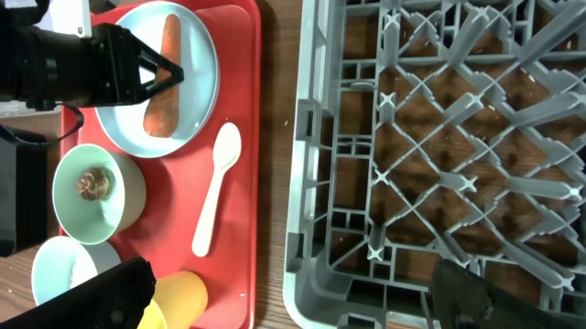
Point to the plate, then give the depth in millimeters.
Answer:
[198,91], 349 millimeters

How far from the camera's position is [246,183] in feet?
1.084

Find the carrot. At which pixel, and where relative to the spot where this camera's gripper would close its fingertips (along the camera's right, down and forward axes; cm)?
(157, 115), offset (-14.5, -8.8, 23.0)

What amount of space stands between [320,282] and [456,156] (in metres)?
0.165

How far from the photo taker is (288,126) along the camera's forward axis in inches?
12.57

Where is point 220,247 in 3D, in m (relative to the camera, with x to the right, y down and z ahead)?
(-0.080, 0.096, 0.341)

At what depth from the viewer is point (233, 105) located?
338mm

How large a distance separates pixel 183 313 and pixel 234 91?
243mm

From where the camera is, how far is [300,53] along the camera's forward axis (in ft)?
0.687

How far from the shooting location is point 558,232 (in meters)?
0.235

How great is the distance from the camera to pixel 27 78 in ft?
0.704

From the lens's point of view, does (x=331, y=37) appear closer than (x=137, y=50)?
Yes

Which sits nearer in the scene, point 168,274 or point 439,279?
point 439,279

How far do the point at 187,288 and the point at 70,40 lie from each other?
0.259m

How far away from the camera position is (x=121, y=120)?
37.5 cm

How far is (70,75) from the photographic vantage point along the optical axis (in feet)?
0.774

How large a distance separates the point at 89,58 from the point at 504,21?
33.8 cm

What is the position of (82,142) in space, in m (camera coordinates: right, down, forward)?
(-0.292, -0.031, 0.415)

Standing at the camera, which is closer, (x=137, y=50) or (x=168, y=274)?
(x=137, y=50)
